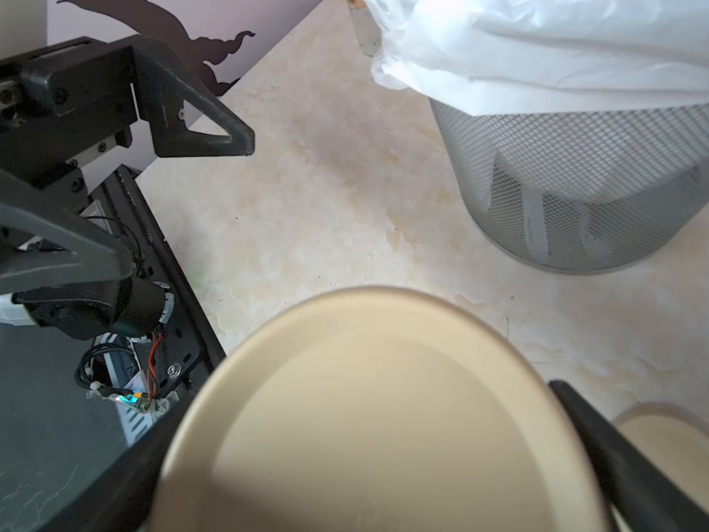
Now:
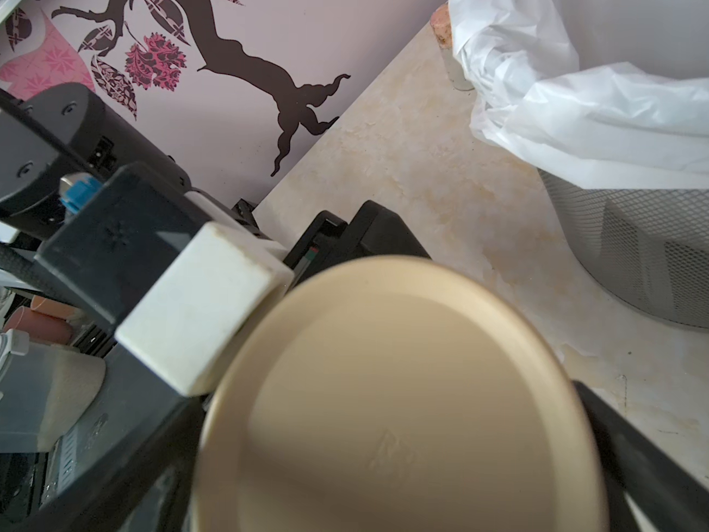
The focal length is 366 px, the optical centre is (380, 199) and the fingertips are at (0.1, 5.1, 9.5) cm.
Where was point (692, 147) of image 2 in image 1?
[565, 60]
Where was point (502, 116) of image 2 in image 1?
[398, 40]
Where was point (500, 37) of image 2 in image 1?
out of view
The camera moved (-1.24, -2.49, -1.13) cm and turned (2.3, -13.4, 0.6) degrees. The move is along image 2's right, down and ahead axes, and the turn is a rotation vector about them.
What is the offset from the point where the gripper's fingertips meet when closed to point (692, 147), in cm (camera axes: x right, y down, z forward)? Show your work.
In image 1: (565, 60)
Lens distortion: small
Corrected for the turn = (565, 60) rotated by (-2.3, 13.4, -0.6) degrees = (683, 52)
Disparity in y = 52 − 147 = -95 px
Pixels from centre = 52 − 199 = -147 px
Depth = (focal length × move down − pixels from centre × move ahead) ÷ disparity = (366 × (-2.49) − (-147) × (-1.13)) ÷ (-95) = (-911.34 − 166.11) ÷ (-95) = -1077.45 ÷ (-95) = 11.3 cm
Right of the camera = (x − centre x) × depth ÷ focal length = (692 − 380) × 11.3 ÷ 366 = 9.6 cm
Down from the camera = (y − centre y) × depth ÷ focal length = (147 − 199) × 11.3 ÷ 366 = -1.6 cm
From the fingertips = (right, down, depth) − fingertips = (9.6, -1.6, 11.3) − (0.1, 5.1, 9.5) = (9.5, -6.7, 1.8) cm
Between the fingers? no
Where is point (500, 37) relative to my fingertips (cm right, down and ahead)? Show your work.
In image 1: out of view, so can't triangulate
Depth by eye ≈ 17.1 cm
Right of the camera ≈ 5.6 cm
Down from the camera ≈ -7.1 cm
From the fingertips = (right, down, depth) − fingertips = (5.6, -7.1, 17.1) − (0.1, 5.1, 9.5) = (5.5, -12.2, 7.6) cm
Between the fingers? no
